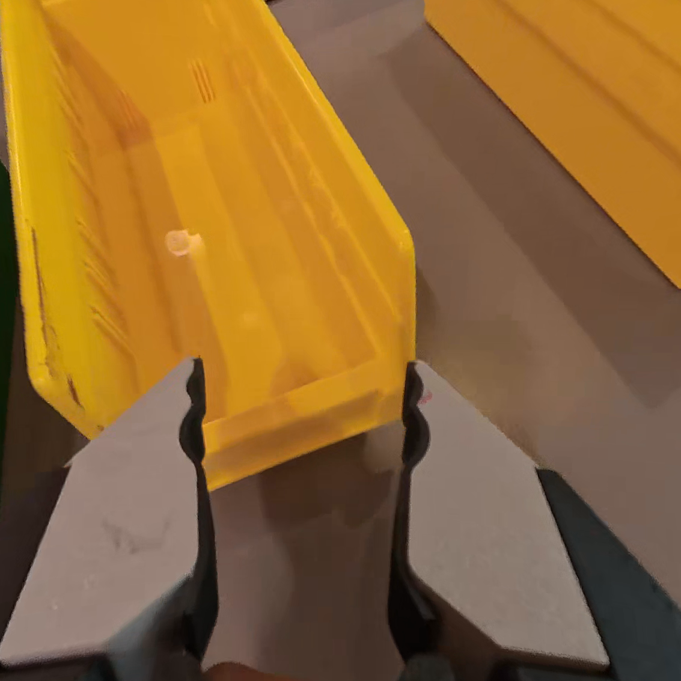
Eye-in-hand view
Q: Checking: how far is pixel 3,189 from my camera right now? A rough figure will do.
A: 30 centimeters.
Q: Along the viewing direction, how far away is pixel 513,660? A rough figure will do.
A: 6 centimeters.
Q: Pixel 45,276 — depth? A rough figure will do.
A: 15 centimeters.
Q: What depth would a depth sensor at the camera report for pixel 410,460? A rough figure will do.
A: 10 centimeters.
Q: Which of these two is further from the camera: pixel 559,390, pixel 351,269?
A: Pixel 559,390.
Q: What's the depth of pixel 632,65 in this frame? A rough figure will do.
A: 22 centimeters.
